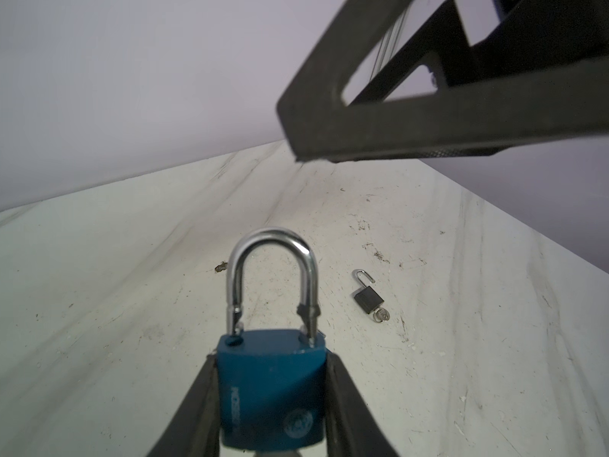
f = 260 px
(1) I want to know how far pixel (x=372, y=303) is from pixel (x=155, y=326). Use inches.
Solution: approx 11.3 inches
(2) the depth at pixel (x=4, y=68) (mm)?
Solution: Maybe 303 millimeters.
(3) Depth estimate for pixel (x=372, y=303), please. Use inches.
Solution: Its depth is about 14.7 inches.
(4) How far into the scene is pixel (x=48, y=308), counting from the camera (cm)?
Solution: That's 28.4 centimeters.
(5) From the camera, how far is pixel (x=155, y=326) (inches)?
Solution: The depth is 11.8 inches.
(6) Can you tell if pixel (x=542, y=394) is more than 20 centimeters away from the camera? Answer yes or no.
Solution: yes
